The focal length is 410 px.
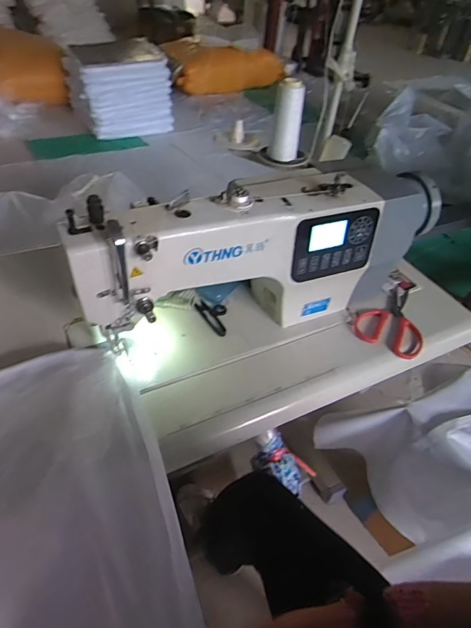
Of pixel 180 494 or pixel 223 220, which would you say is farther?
pixel 180 494

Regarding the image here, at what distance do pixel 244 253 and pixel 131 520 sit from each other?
0.362 m

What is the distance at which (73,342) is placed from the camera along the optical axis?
66.6 cm

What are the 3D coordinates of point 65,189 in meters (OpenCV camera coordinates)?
(-0.744, -0.545, 1.807)

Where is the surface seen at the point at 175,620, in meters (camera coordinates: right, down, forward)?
(-0.062, 0.318, 0.428)

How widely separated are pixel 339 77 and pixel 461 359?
1.387 m

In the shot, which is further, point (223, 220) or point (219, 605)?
point (219, 605)

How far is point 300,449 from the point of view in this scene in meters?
1.392

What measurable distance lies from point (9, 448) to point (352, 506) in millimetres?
1071

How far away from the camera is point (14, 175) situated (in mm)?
2521

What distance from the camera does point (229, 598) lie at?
3.343 ft

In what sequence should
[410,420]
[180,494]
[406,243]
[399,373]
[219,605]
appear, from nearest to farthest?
[399,373]
[406,243]
[410,420]
[219,605]
[180,494]

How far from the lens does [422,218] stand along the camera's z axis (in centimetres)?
74.3

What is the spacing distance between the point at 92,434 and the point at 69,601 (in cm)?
17.6

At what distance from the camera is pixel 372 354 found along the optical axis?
0.711 meters

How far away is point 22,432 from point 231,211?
0.389 m

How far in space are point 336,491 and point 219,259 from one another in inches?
37.93

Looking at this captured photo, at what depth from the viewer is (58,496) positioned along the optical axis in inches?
18.95

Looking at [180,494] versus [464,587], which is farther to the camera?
[180,494]

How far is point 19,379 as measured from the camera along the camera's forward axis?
55.8 cm

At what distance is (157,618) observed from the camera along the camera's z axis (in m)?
0.425

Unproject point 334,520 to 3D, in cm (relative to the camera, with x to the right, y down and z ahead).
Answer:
(30.3, 63.0, 125.8)

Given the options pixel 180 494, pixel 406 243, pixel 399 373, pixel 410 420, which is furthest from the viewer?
pixel 180 494
